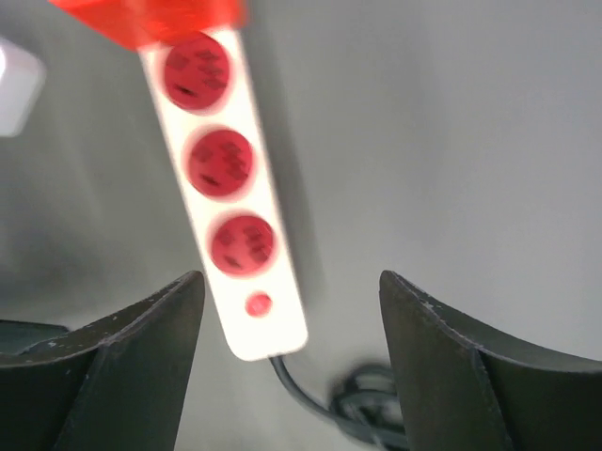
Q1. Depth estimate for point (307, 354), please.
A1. 24.8 centimeters

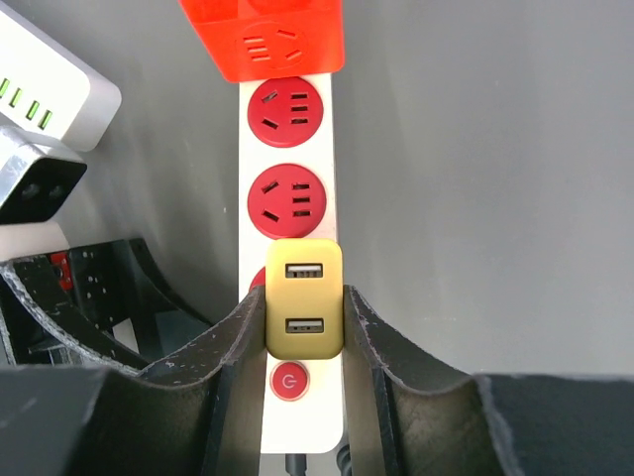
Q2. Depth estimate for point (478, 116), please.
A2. 22.8 centimeters

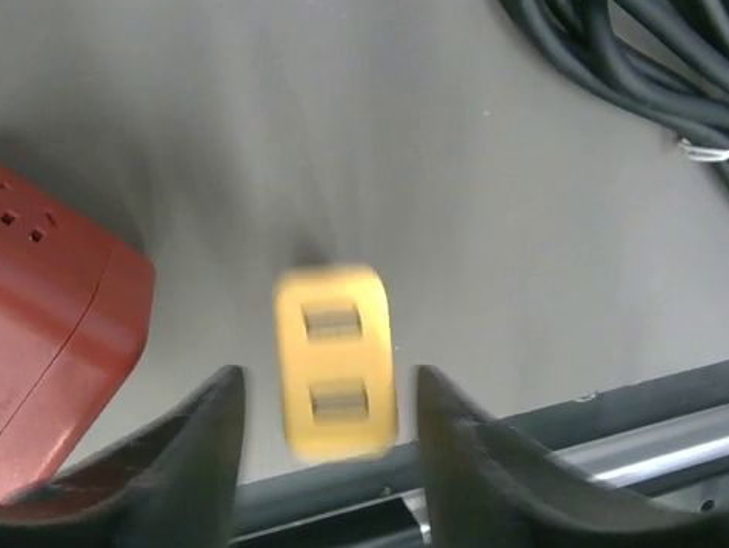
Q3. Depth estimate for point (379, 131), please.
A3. 17.7 centimeters

